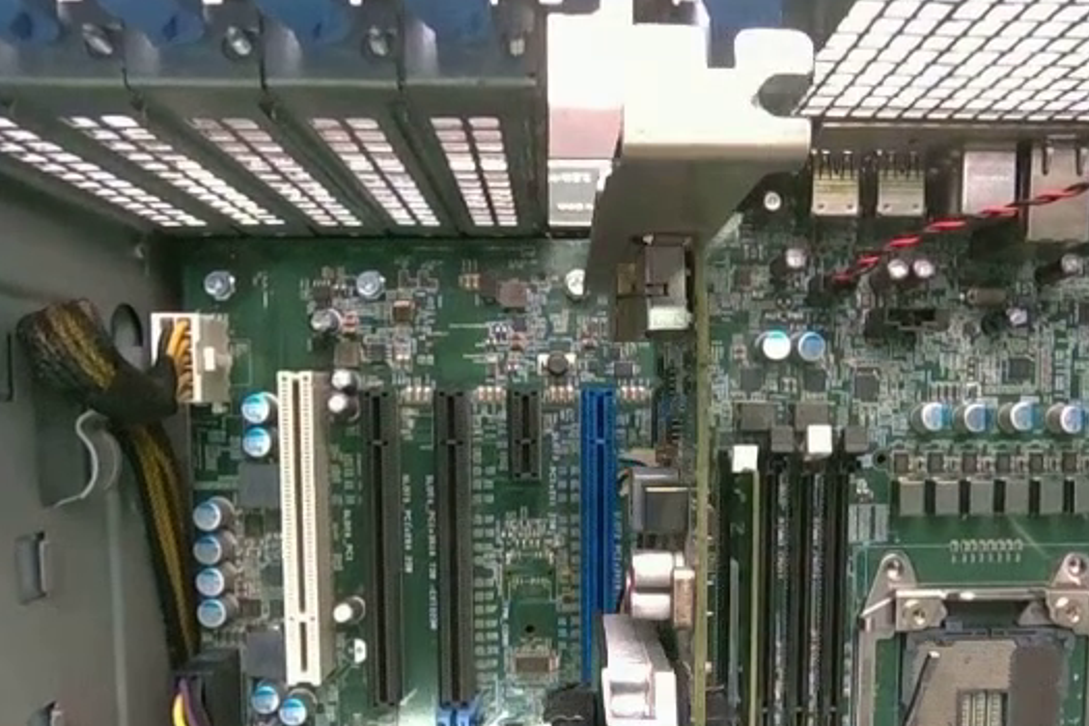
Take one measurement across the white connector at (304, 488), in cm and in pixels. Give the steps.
True size ~ 8.5 cm
Edges: (302, 372), (310, 683)
Apparent size = sqrt((310 - 302)**2 + (683 - 372)**2) = 311 px
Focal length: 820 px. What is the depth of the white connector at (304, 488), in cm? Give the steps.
Depth = focal length * true size / apparent size = 820 * 8.5 / 311 = 22.4 cm
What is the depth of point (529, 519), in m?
0.236
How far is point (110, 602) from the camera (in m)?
0.204
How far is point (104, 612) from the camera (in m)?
0.201
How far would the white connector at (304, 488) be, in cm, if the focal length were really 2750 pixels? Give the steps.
Depth = focal length * true size / apparent size = 2750 * 8.5 / 311 = 75.2 cm
